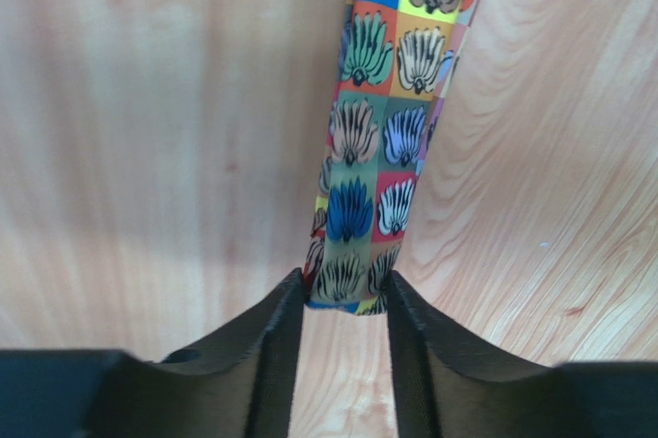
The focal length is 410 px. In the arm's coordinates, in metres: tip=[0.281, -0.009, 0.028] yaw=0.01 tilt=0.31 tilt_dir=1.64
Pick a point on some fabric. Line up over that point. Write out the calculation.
Fabric: at (402, 38)
Spot straight below the gripper: (346, 282)
Error right in the image ≈ 0.015 m
Error up in the image ≈ 0.081 m
Image right, in the arm's axes = (cos(yaw), sin(yaw)) = (cos(0.01), sin(0.01)) = (1.000, 0.010)
Image up, in the arm's axes = (-sin(yaw), cos(yaw)) = (-0.010, 1.000)
Move = error right × image right + error up × image up = 0.015 × (1.000, 0.010) + 0.081 × (-0.010, 1.000) = (0.014, 0.081) m
Goal = tip + move = (0.281, -0.009) + (0.014, 0.081) = (0.295, 0.072) m
Distance to move = √(0.014² + 0.081²) = 0.082 m
Lined up before moving (within 0.02 m)? 0.082 ≥ 0.02, so no
